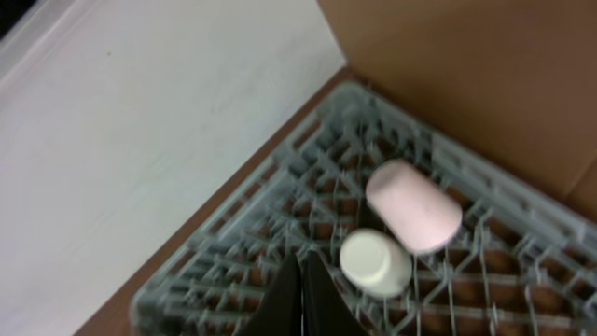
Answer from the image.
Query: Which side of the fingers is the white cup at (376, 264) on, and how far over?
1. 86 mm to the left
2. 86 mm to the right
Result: 2
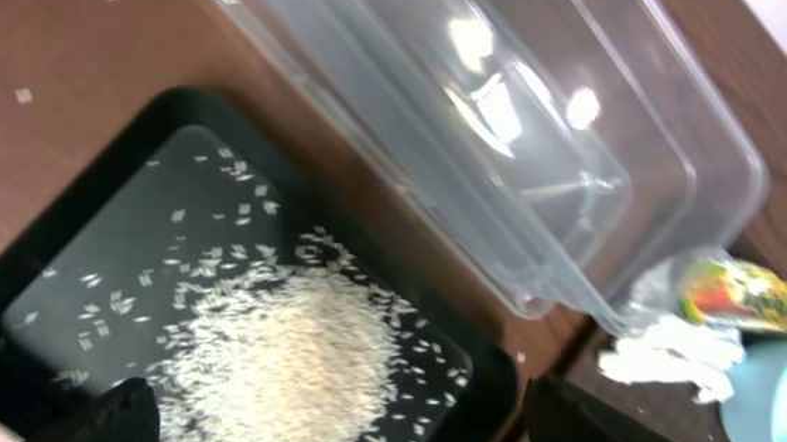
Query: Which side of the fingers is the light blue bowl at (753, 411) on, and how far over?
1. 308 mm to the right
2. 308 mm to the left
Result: 1
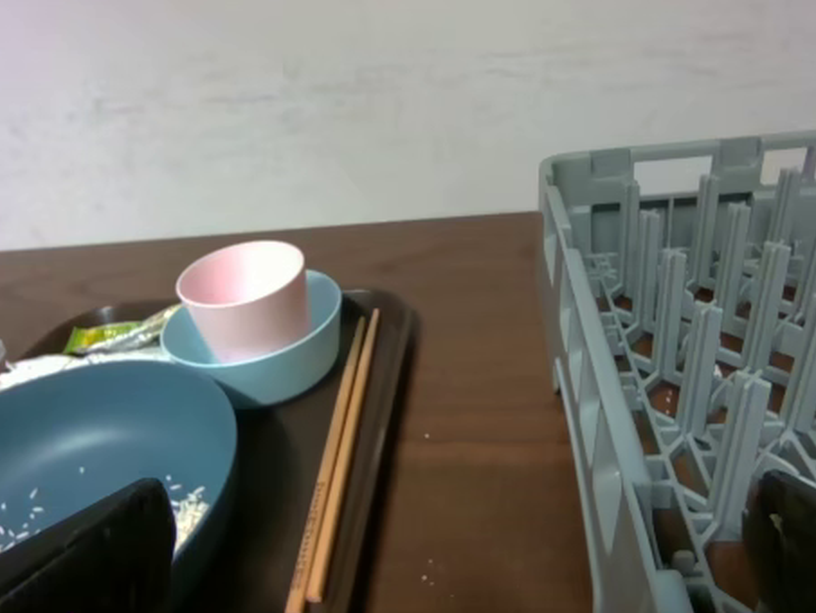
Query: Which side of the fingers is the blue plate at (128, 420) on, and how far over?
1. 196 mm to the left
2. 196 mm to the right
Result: 1
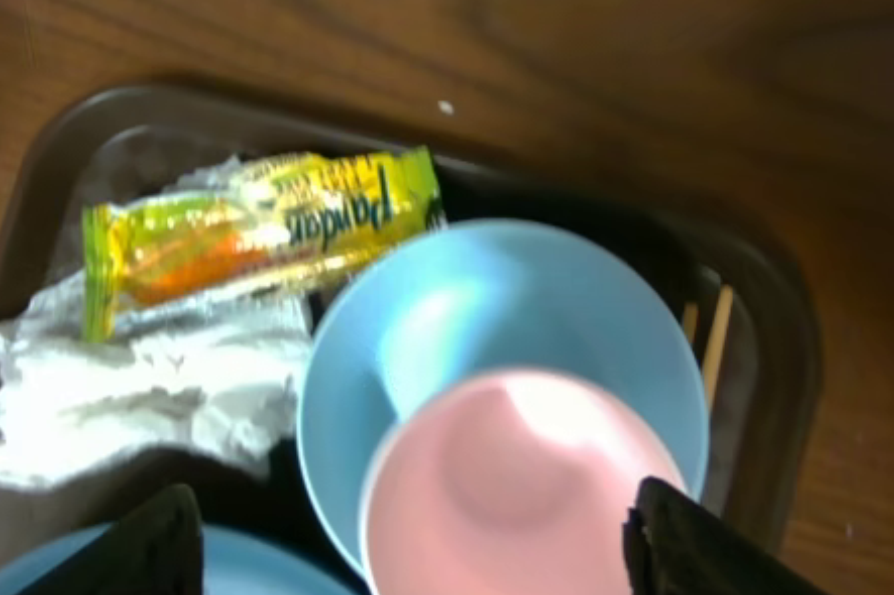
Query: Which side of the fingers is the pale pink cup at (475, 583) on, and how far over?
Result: 18 mm to the right
